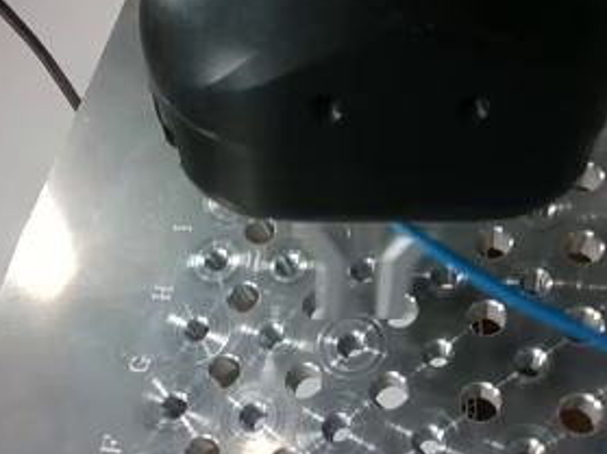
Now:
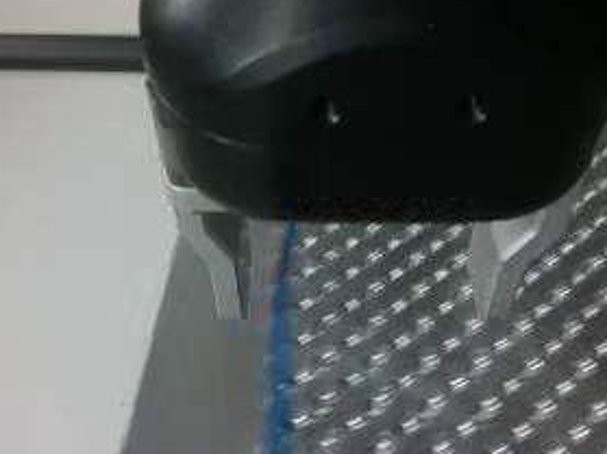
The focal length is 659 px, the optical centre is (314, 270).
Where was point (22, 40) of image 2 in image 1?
out of view
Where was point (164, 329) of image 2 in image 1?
out of view
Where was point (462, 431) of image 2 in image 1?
out of view
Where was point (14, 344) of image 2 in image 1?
out of view
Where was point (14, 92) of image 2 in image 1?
out of view
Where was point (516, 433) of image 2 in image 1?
out of view
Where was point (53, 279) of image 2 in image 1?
out of view
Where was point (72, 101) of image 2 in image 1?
out of view
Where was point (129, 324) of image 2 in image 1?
out of view
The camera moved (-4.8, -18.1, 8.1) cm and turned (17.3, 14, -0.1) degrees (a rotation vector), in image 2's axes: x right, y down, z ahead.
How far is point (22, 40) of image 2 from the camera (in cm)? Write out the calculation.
Match in image 1: out of view, so can't triangulate
Depth ≈ 52.4 cm
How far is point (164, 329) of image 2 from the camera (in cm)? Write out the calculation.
Match in image 1: out of view, so can't triangulate
Depth ≈ 27.9 cm
